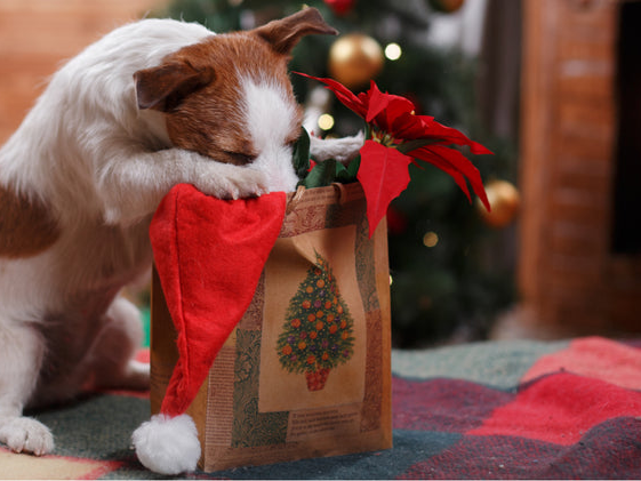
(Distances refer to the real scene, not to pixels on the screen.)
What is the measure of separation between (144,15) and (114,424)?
2.19 feet

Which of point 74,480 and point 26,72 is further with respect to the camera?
point 26,72

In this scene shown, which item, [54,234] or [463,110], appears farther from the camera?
[463,110]

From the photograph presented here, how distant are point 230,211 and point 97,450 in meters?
0.43

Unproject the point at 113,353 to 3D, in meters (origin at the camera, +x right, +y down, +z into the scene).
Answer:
(-0.37, 0.20, 1.60)

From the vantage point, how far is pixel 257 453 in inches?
48.4

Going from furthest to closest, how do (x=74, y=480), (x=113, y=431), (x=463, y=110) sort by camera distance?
1. (x=463, y=110)
2. (x=113, y=431)
3. (x=74, y=480)

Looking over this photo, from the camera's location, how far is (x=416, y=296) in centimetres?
257

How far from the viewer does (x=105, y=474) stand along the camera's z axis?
1193mm

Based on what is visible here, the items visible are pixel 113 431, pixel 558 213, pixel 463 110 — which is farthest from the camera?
pixel 558 213

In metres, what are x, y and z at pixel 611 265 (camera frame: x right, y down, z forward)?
(0.95, 0.08, 3.09)

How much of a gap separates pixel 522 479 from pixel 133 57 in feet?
2.51

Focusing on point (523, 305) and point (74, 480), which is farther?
point (523, 305)

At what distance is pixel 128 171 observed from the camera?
119 centimetres

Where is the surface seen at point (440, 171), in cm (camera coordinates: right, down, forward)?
(32, -18, 248)

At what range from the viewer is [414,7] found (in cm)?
267

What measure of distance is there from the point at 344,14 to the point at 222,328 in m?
1.40

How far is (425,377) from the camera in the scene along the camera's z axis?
1.77 meters

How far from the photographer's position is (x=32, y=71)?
3.34m

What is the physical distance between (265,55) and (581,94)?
6.57 feet

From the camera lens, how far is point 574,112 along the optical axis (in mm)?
3065

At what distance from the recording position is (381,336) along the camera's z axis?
4.34 ft

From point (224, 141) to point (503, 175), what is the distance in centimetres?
169
